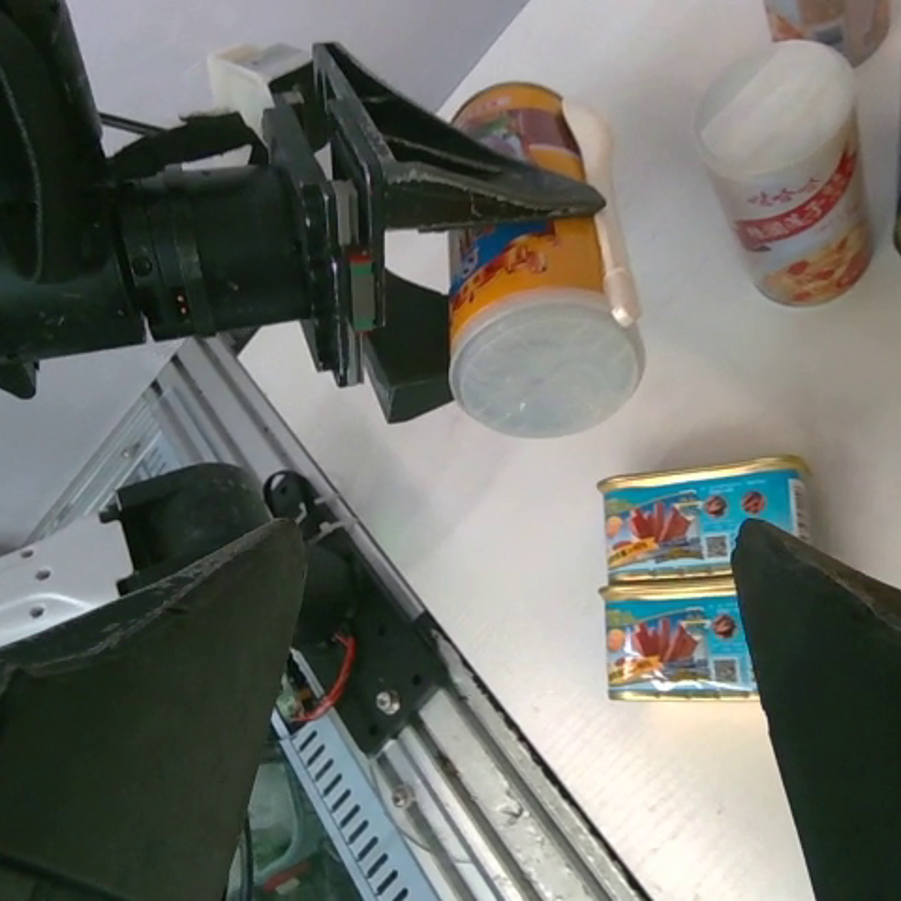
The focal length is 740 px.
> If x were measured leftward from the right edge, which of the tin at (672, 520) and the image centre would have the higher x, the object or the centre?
The centre
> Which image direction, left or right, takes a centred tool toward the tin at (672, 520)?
Right
